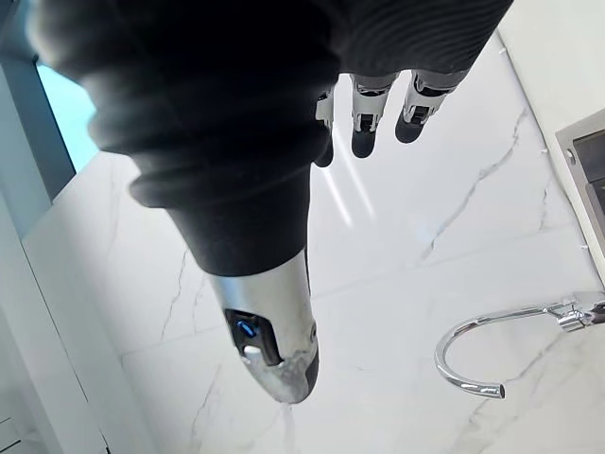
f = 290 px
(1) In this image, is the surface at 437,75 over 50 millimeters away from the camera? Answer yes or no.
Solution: yes
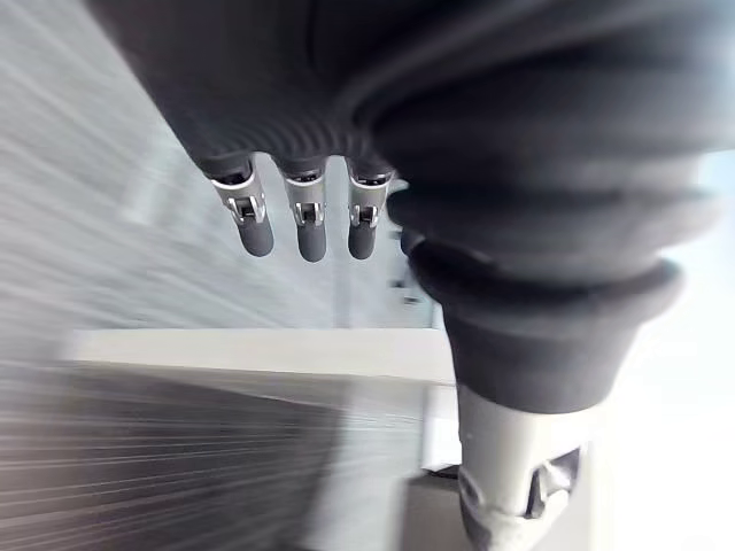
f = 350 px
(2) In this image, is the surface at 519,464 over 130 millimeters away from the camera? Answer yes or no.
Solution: yes
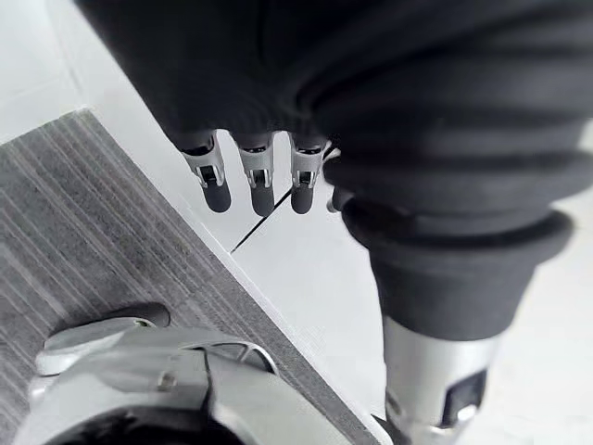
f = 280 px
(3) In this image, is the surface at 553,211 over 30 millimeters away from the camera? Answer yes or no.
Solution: yes
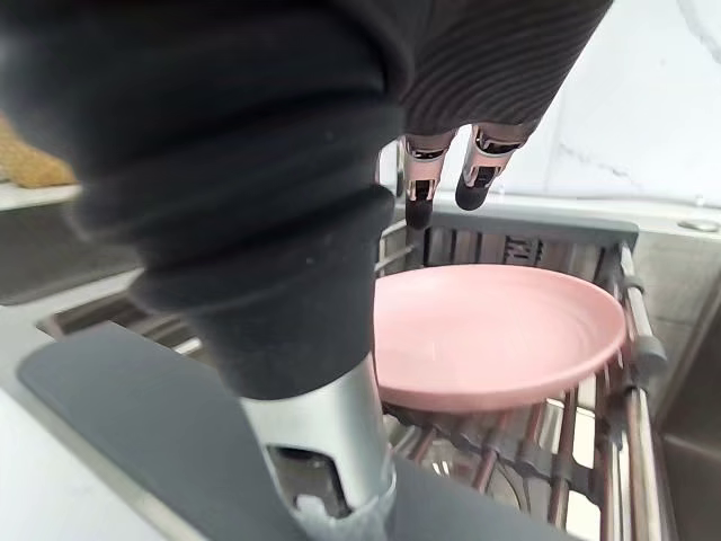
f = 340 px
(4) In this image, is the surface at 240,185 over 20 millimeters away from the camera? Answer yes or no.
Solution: yes
